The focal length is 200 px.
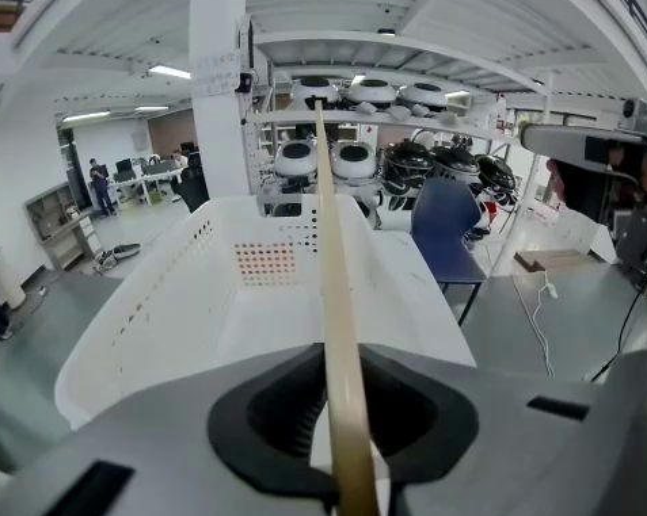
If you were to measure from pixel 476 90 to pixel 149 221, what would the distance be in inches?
207.41

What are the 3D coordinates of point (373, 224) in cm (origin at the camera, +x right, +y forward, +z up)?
(33.9, 134.0, 23.0)

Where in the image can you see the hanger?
[328, 297]

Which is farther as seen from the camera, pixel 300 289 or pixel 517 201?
pixel 517 201

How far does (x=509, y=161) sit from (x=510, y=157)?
0.505 feet

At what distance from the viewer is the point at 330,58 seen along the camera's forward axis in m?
1.035

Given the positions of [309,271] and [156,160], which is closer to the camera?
[309,271]

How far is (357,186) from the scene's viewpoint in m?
1.156

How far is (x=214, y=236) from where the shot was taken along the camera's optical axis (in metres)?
0.339

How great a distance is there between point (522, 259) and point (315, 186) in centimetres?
285.5

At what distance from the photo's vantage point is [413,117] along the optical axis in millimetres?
861

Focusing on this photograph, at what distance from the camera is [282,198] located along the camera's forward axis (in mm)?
349

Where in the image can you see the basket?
[198,297]

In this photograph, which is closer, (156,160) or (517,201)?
(517,201)

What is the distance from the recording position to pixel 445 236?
116.4 centimetres

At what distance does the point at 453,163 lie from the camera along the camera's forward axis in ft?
3.590

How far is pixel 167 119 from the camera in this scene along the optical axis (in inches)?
157.69

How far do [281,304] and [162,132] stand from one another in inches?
261.52

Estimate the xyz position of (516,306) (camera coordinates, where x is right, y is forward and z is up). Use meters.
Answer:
(1.530, 1.230, -0.415)
